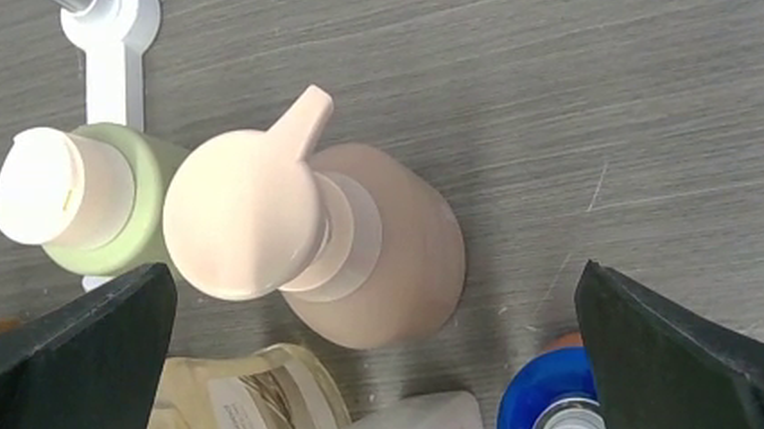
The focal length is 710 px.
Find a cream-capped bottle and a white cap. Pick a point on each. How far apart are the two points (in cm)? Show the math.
Cream-capped bottle: at (363, 205), depth ≈ 24.4 cm
White cap: at (63, 192), depth ≈ 27.2 cm
Difference across the image ≈ 11.7 cm
Depth difference = 27.2 − 24.4 = 2.8 cm
Distance = √(difference across the image² + depth difference²) = √(11.7² + 2.8²) = 12.0 cm
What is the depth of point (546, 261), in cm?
37.0
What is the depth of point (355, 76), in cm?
41.5
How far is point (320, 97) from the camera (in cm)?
19.6
